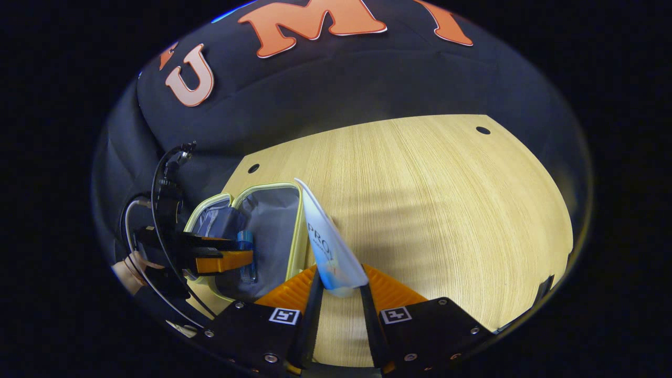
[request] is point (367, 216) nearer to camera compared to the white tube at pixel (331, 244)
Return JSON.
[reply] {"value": false}
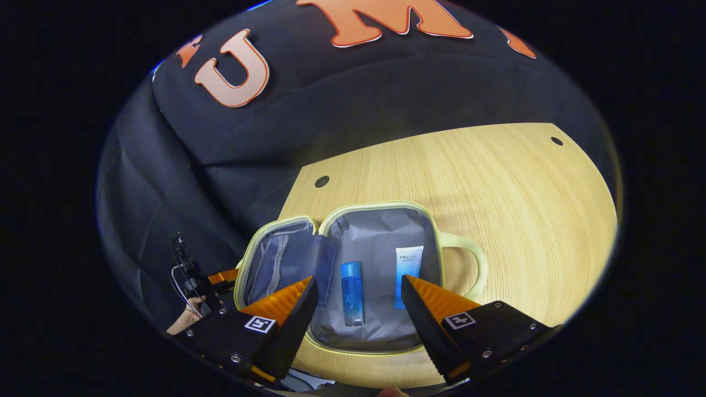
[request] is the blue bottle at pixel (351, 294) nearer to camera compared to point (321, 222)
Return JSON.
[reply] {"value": true}
